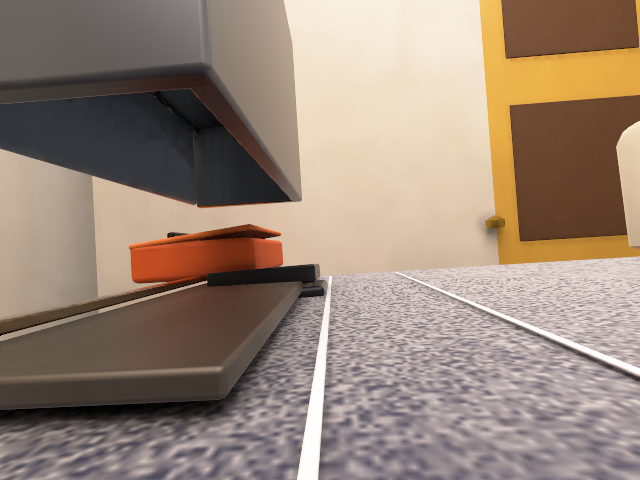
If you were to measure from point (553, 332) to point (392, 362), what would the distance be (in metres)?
0.103

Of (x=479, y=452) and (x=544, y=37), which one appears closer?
(x=479, y=452)

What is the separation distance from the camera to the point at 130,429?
111 millimetres

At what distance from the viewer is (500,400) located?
115 millimetres

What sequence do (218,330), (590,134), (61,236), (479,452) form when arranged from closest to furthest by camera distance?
(479,452) → (218,330) → (590,134) → (61,236)

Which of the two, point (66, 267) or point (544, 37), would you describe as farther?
point (66, 267)

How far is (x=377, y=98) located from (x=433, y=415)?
1.433 m

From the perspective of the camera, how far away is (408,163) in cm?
136.6

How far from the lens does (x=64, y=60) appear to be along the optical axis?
0.388 ft

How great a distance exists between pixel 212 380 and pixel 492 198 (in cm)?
145.0

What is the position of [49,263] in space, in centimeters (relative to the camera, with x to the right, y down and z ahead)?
(-117.7, 10.2, 146.3)

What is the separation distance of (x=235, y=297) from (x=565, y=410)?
23.7 centimetres

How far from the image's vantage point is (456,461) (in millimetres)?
85

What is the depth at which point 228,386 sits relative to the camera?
0.383ft

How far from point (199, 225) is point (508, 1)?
1552 mm

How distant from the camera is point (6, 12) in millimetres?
120

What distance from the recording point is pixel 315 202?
137.9 cm

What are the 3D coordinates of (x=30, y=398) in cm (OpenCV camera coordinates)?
(-10.0, 5.5, 11.6)

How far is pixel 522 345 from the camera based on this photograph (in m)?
0.171

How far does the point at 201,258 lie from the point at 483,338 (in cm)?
33.5

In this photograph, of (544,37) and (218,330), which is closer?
(218,330)

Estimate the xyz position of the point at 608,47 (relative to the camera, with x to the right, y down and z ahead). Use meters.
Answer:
(1.147, -0.765, 1.336)

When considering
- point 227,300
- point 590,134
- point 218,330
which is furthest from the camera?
point 590,134
